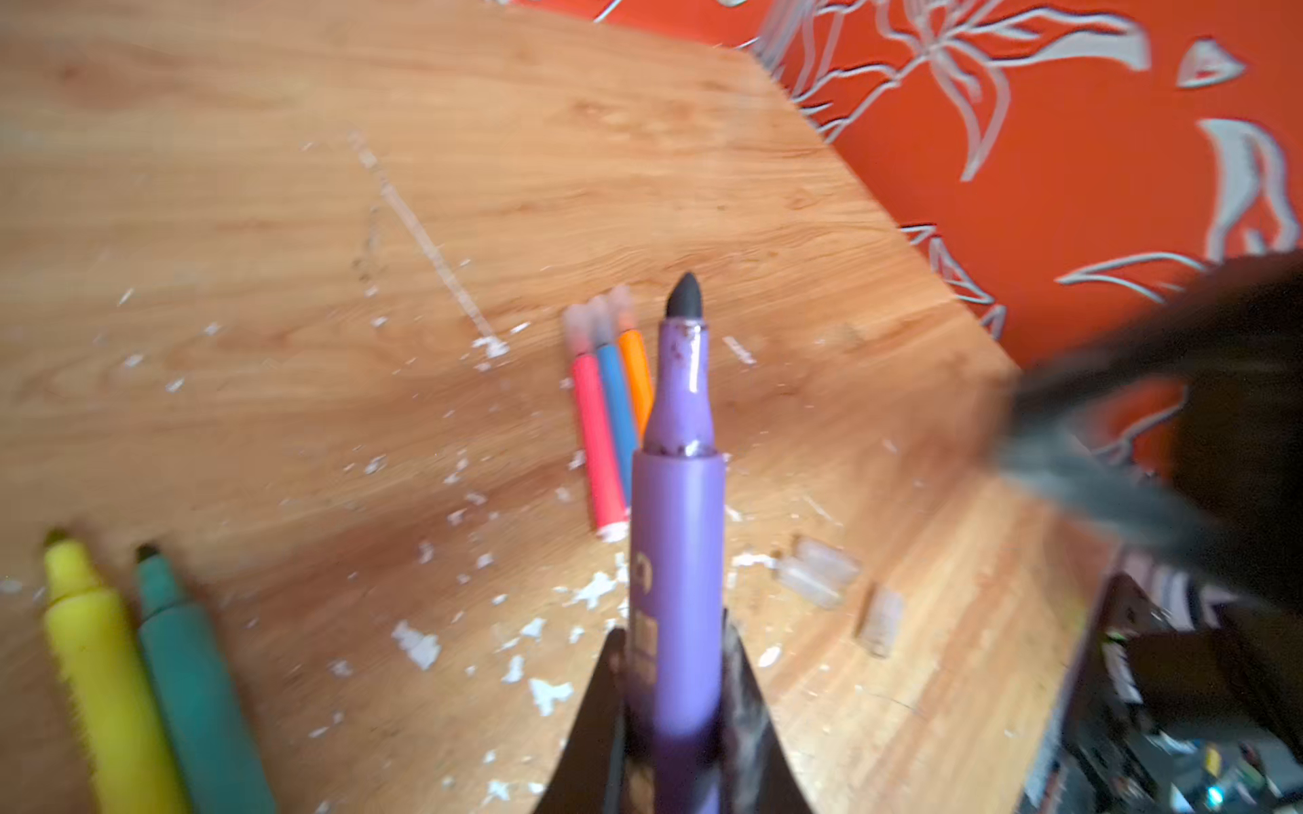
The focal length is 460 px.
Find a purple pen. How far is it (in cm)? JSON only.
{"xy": [680, 537], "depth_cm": 6.5}
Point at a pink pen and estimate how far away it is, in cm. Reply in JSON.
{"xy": [598, 446], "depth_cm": 24.1}
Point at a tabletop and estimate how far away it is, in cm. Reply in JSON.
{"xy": [636, 178], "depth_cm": 39.6}
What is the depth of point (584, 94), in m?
0.43
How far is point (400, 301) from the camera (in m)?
0.25
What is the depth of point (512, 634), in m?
0.19
